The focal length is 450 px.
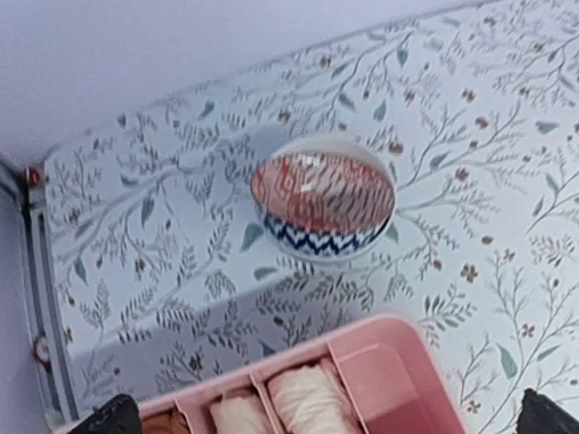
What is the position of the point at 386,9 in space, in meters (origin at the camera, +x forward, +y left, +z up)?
(0.520, -0.119, 0.260)

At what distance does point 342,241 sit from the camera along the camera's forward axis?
32.9 centimetres

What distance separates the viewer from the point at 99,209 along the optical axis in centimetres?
47.1

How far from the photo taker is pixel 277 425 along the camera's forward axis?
1.041ft

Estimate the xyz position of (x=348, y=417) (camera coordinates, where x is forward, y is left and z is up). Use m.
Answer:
(0.310, -0.041, -0.147)

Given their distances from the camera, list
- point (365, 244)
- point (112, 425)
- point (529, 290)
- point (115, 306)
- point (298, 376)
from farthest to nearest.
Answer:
1. point (115, 306)
2. point (529, 290)
3. point (365, 244)
4. point (298, 376)
5. point (112, 425)

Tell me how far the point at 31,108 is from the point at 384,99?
1.329ft

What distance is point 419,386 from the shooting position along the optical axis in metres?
0.346

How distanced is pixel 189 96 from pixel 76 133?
0.151 m

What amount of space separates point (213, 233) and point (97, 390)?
0.194 m

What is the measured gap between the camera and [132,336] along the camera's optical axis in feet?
1.342

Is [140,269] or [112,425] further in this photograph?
[140,269]

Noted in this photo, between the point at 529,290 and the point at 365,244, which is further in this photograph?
the point at 529,290

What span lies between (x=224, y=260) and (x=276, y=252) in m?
0.050

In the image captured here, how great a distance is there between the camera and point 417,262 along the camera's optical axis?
409mm

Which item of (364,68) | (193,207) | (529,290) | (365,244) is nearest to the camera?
(365,244)

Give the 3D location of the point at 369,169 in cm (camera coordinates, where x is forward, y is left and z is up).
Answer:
(39.6, -7.1, 4.2)

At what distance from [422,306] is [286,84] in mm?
291

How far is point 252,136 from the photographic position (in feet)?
1.597

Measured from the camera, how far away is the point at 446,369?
366 mm

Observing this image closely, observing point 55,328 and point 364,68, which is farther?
point 364,68

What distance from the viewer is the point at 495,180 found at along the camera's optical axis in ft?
1.424

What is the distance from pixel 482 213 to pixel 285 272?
20.1 cm
